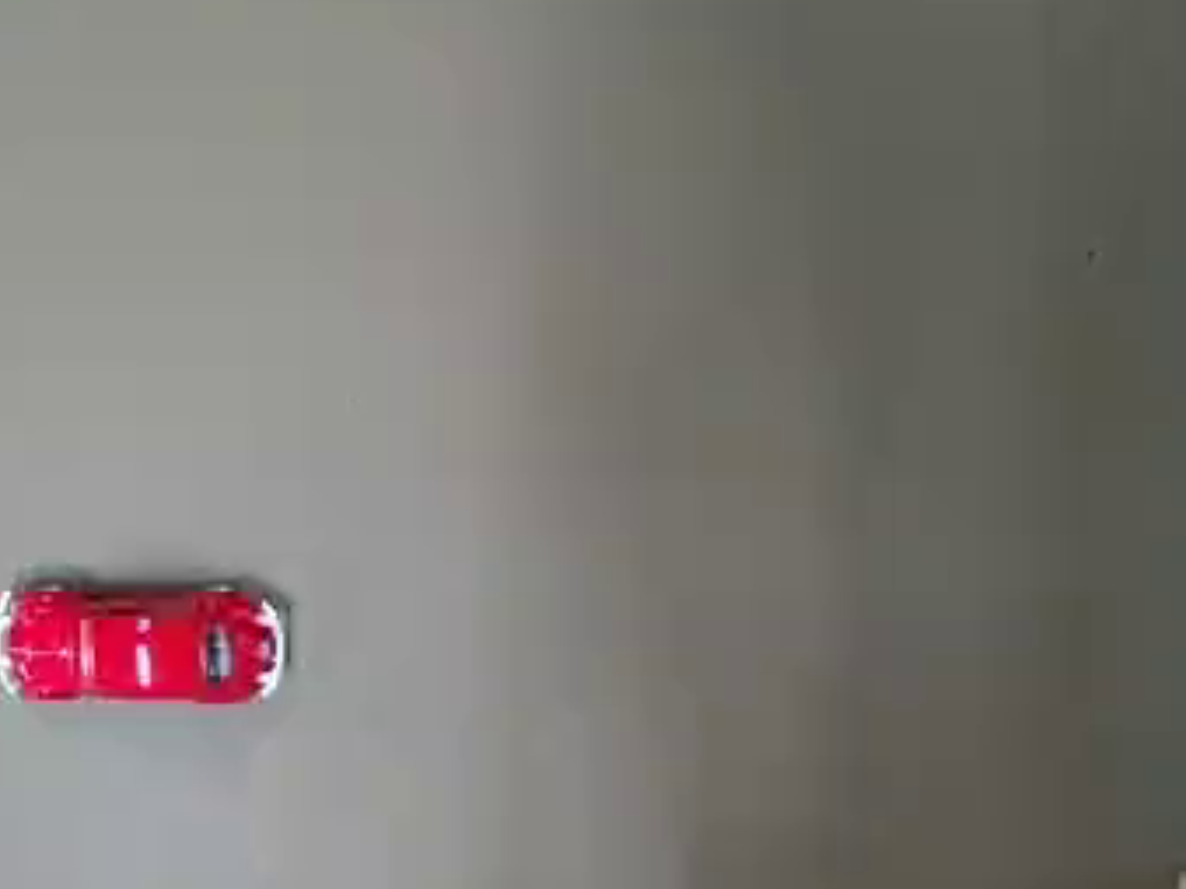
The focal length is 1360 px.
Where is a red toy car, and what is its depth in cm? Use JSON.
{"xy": [78, 642], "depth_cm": 54.3}
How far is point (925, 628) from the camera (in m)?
0.563
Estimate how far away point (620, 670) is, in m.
0.566
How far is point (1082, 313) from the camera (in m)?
0.542
